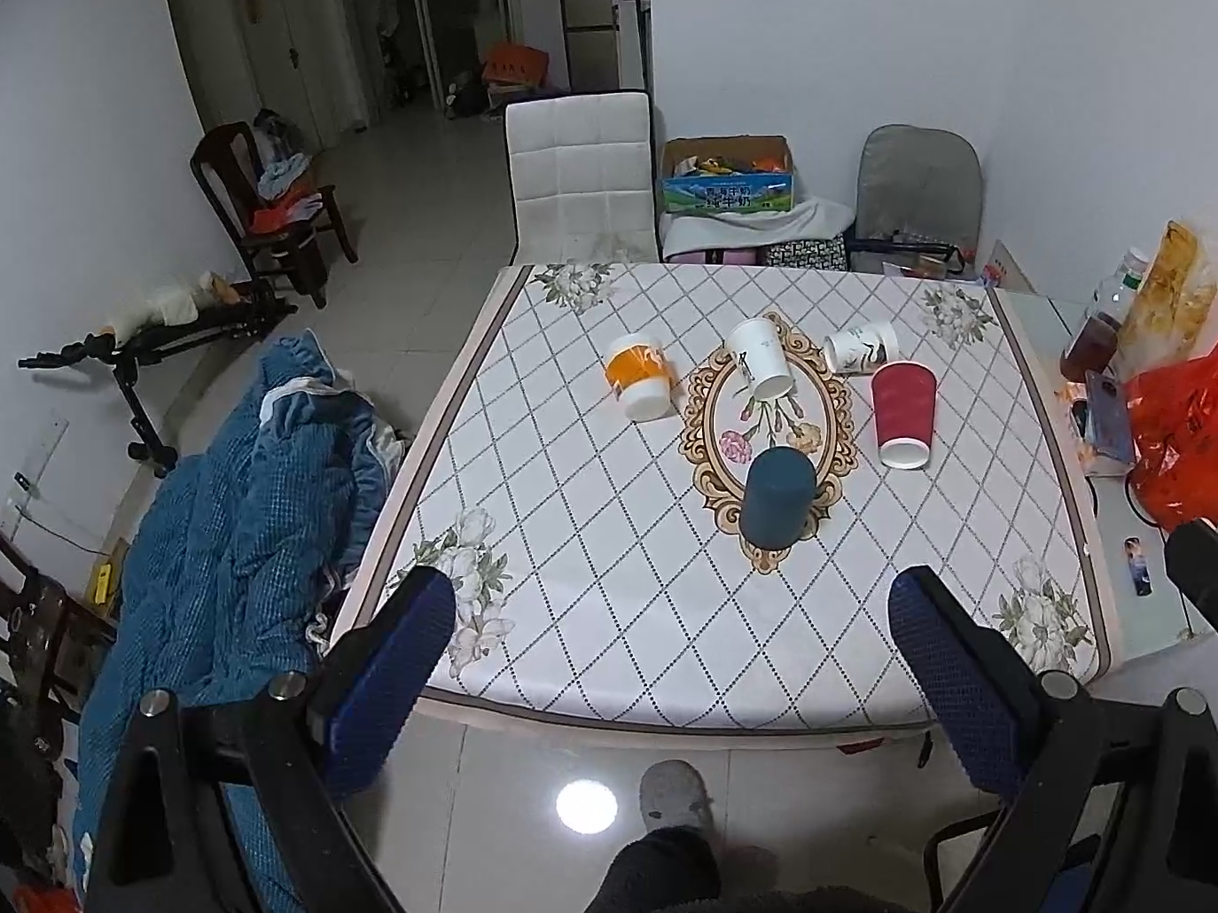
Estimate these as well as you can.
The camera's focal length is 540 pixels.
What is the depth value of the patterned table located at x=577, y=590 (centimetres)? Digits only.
53.5

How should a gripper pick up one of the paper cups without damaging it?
Grip its sides gently to avoid crushing it.

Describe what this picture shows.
A two-jawed gripper is held in front of a table with several cups on it, in a home with chairs, a blue blanket and boxes around.

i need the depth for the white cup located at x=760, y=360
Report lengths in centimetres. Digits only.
68.0

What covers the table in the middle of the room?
A white tablecloth with a diamond lattice pattern and floral designs covers it.

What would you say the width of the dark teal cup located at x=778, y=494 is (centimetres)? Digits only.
7.0

